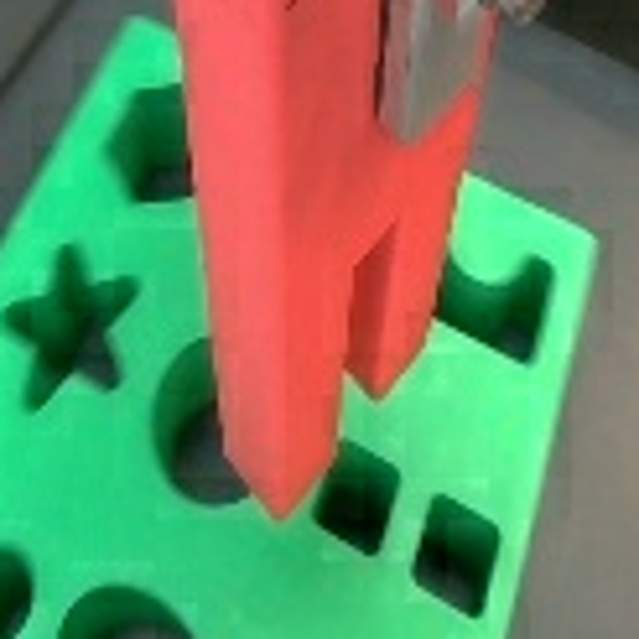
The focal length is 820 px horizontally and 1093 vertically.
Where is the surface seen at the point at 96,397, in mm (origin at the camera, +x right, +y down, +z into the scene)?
(-87, 22, 321)

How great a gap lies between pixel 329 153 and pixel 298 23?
3.0 centimetres

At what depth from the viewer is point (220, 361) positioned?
20.3 centimetres

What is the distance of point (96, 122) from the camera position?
0.36 m

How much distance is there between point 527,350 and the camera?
37.1 centimetres

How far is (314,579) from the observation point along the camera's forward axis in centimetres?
29.9

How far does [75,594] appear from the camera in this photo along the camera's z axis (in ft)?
0.97

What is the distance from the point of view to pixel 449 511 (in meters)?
0.32

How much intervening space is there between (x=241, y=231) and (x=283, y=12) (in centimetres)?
5.0

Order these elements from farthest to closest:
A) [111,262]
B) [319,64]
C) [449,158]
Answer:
[111,262]
[449,158]
[319,64]

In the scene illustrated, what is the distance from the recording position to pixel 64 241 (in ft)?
1.13

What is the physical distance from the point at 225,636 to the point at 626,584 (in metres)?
0.17

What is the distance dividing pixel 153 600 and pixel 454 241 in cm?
16.0

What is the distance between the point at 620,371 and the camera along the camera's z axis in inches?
14.97

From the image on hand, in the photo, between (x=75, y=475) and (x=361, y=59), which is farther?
(x=75, y=475)

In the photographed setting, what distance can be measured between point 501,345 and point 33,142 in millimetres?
250

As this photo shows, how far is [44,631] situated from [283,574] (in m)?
0.09

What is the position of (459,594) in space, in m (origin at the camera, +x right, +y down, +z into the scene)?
(0.056, 0.082, 0.340)

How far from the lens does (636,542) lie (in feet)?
1.16

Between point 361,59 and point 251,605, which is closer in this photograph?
point 361,59

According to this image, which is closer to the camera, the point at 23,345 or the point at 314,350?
the point at 314,350

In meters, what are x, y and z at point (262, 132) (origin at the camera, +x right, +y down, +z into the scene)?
(-0.009, -0.023, 0.130)

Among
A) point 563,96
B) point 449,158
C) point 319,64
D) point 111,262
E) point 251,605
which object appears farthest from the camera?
point 563,96
